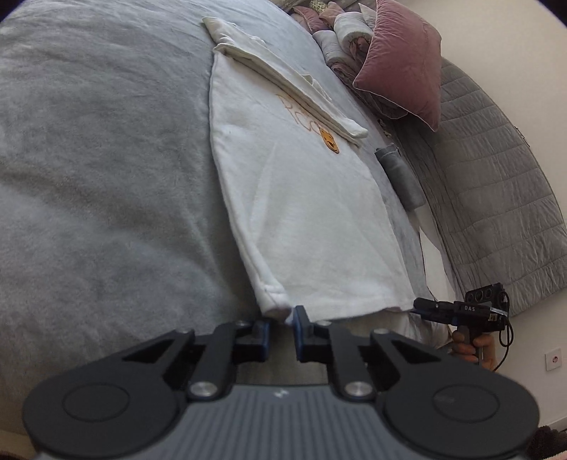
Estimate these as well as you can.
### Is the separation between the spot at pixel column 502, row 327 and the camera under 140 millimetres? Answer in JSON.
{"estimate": false}

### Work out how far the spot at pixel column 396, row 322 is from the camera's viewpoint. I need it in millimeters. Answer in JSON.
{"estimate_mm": 318}

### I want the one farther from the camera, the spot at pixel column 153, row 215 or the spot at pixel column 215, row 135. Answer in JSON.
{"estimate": "spot at pixel column 215, row 135"}

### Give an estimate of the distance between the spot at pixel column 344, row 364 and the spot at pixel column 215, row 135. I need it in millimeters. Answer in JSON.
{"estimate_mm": 181}

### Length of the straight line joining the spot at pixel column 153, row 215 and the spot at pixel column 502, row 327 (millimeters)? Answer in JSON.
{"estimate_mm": 517}

